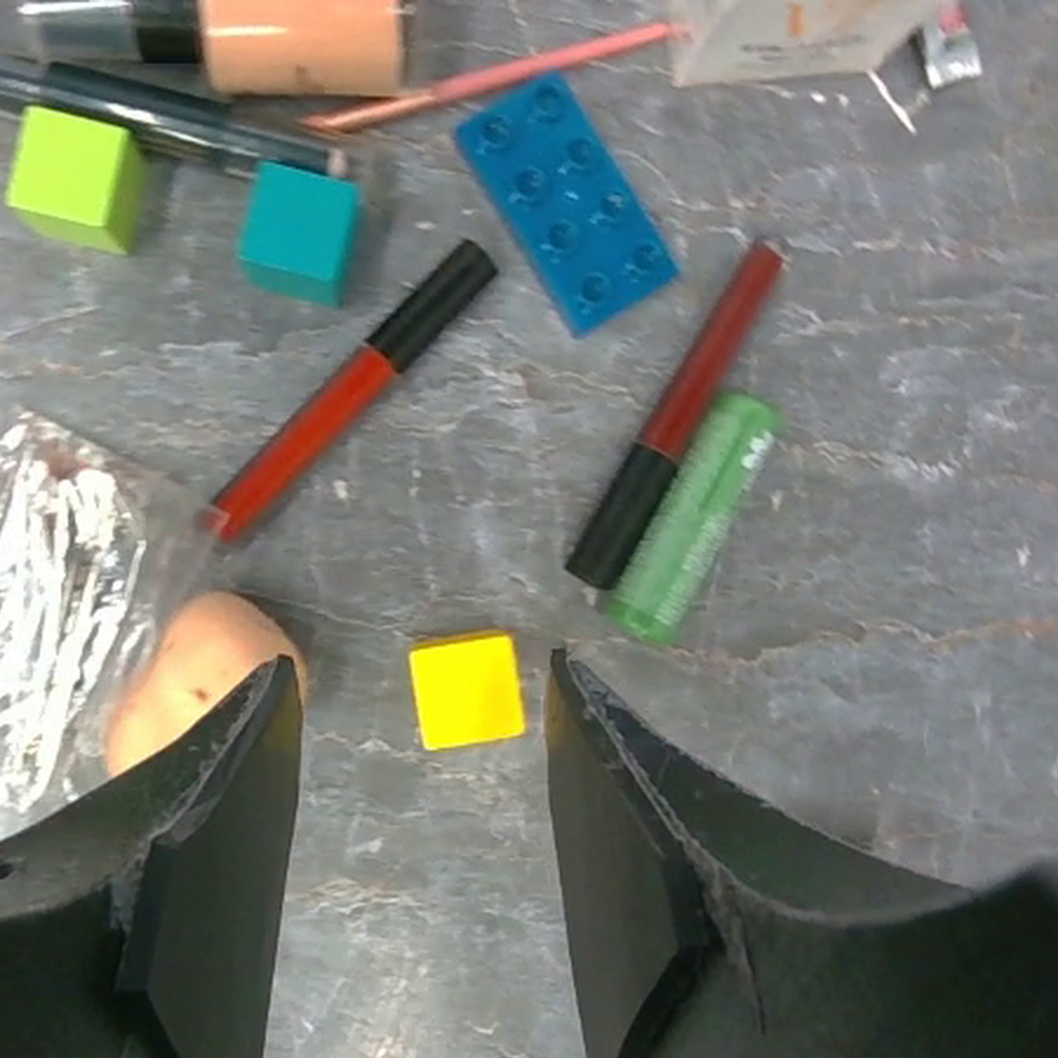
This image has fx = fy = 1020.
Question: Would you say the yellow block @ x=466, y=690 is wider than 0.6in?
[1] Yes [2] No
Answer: [1] Yes

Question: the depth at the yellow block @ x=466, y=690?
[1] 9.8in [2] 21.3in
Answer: [1] 9.8in

